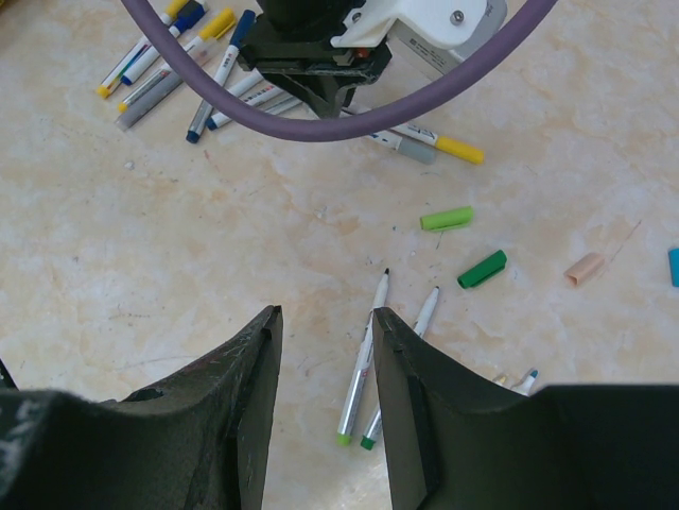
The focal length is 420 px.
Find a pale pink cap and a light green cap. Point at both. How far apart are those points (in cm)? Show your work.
Pale pink cap: at (590, 262), depth ≈ 32.7 cm
Light green cap: at (456, 218), depth ≈ 33.5 cm
Difference in the image plane ≈ 11.1 cm
Depth difference = 33.5 - 32.7 = 0.8 cm
Straight-line distance = √(difference in the image plane² + depth difference²) = √(11.1² + 0.8²) = 11.1 cm
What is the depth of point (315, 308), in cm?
32.6
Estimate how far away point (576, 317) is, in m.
0.32
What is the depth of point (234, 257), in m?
0.34
